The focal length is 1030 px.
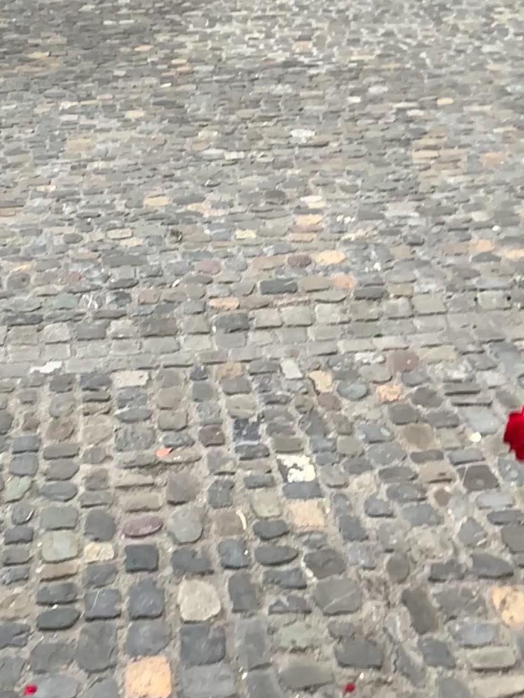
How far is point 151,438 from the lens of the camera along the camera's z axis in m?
2.67

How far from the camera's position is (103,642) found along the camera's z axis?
2011 millimetres

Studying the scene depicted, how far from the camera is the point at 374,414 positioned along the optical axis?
277 cm

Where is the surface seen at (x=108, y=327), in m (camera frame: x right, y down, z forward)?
(-0.49, -0.07, 3.23)

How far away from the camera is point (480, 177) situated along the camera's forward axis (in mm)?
4337

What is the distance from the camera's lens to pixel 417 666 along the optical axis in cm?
197

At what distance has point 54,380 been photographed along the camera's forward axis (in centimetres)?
294

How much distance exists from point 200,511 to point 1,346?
41.3 inches

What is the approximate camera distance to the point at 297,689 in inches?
75.0

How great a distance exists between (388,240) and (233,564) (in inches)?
73.2

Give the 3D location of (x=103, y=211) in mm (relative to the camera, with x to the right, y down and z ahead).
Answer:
(-626, -543, 4062)

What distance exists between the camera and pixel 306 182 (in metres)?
4.29

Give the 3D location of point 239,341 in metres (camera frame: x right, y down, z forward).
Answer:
(-0.07, -0.02, 3.14)

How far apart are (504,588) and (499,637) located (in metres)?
0.15

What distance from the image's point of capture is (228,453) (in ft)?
8.58
